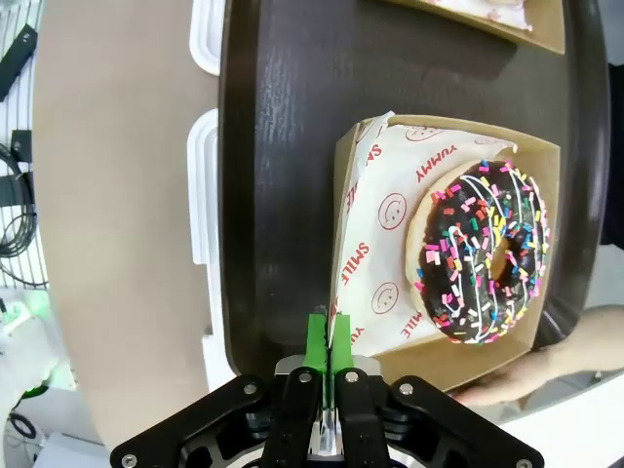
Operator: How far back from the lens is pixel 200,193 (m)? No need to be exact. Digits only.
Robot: 0.39
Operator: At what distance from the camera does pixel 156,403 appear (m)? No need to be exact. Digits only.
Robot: 0.48
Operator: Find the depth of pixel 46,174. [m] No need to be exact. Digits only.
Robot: 0.38
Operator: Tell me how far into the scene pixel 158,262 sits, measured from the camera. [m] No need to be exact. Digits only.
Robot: 0.43
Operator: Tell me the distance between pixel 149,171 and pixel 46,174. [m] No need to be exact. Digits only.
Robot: 0.16
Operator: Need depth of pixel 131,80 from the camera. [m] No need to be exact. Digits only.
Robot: 0.36
